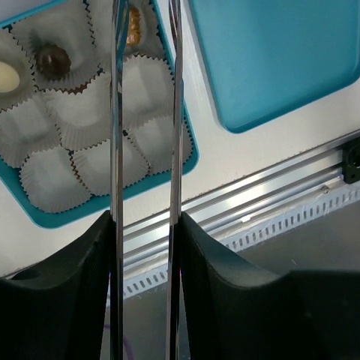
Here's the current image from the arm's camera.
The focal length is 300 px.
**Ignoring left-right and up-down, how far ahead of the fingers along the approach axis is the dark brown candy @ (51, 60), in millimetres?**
168 millimetres

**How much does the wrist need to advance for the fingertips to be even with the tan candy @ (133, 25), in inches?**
8 inches

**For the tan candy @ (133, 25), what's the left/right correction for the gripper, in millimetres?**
11 millimetres to the left

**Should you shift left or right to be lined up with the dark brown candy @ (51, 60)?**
left

